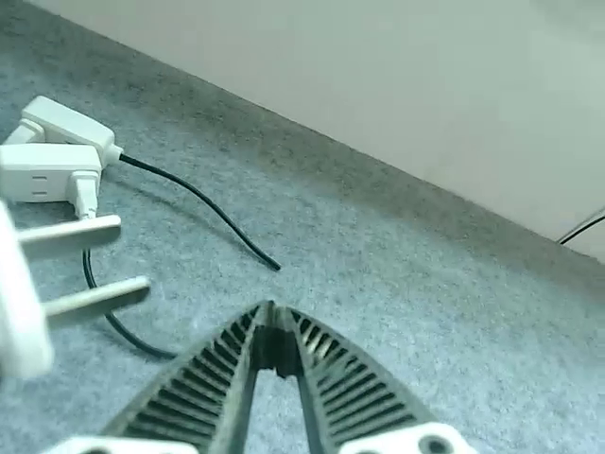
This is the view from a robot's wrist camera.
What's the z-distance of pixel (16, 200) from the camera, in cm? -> 24.1 cm
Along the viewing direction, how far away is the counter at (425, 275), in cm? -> 37.2 cm
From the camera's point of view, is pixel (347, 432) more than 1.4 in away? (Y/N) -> Y
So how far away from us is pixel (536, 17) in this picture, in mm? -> 390 mm
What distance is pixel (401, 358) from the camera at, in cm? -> 28.8 cm
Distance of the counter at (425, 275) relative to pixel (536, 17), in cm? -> 25.7 cm
